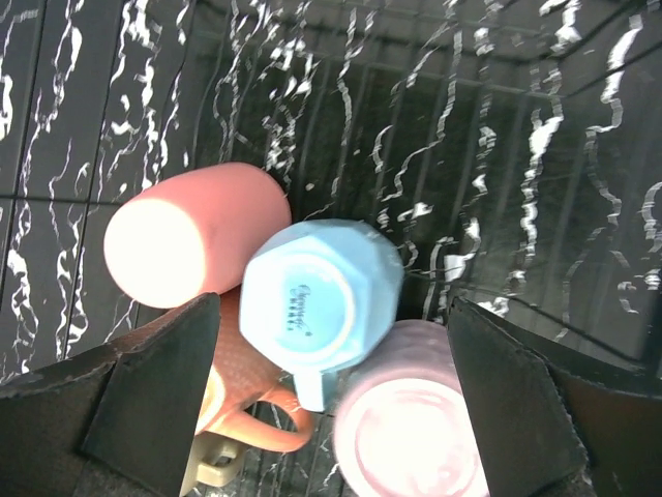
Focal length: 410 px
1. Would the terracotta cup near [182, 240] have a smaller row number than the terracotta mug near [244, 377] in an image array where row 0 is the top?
Yes
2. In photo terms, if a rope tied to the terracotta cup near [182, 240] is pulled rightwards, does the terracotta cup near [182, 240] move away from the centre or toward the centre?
Toward the centre
